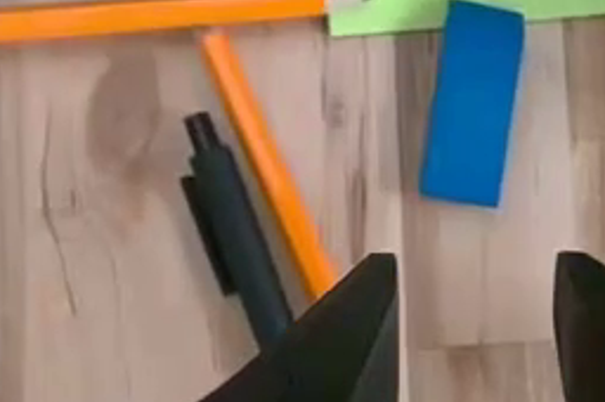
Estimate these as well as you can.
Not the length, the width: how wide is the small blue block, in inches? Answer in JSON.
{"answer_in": 0.8}
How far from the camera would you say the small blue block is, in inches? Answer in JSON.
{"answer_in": 7.4}
